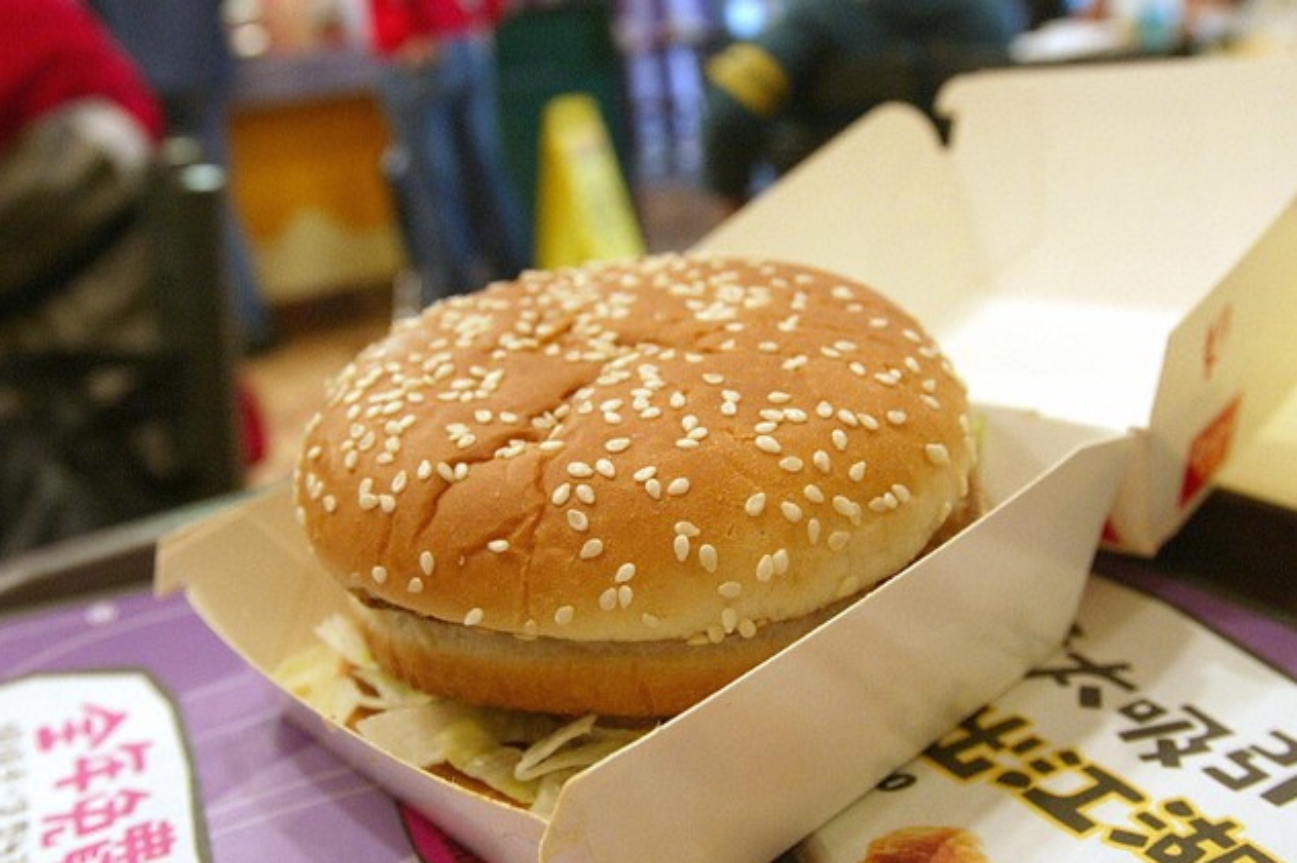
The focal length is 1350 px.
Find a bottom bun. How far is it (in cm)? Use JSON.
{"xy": [566, 662], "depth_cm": 20.8}
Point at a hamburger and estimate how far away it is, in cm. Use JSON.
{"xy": [627, 477], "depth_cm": 20.3}
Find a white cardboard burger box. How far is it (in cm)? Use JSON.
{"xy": [938, 603], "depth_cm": 20.3}
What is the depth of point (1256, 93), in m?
0.29
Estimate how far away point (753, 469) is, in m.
0.20
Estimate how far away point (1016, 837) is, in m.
0.20
